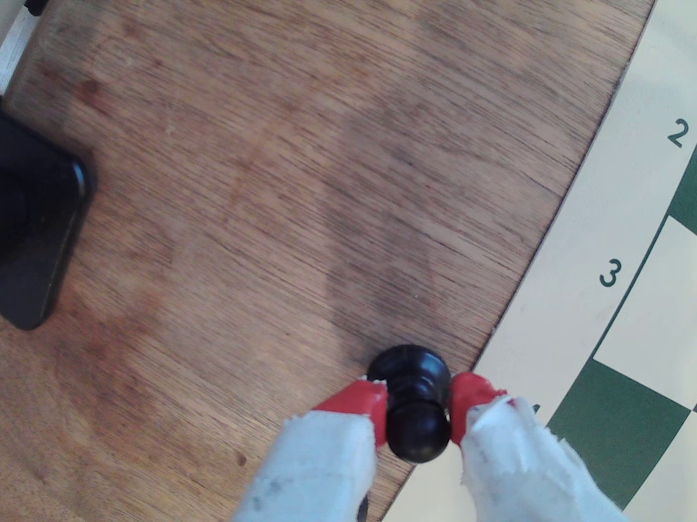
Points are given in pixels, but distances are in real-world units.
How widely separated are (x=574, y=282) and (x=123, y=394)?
0.353ft

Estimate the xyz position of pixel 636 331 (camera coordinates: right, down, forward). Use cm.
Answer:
(6.5, 1.6, 12.3)

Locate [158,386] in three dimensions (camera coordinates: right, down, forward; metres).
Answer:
(-0.045, 0.029, 0.131)

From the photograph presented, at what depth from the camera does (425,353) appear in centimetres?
12.4

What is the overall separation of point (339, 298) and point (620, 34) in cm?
8.6

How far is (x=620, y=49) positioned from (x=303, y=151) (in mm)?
73

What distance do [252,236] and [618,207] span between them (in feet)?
0.257

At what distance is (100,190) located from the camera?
0.404 ft

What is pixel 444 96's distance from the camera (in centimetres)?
11.7

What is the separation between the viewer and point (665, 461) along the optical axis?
129 mm

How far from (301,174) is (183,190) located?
2.6 cm

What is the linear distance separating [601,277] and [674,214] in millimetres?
24

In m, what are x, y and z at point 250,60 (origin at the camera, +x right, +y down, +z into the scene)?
(-0.021, -0.042, 0.117)

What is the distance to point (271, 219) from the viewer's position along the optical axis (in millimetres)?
123

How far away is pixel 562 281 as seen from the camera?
12.2cm

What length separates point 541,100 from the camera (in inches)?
4.55

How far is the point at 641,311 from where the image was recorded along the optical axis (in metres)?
0.122

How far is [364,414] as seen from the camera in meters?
0.099
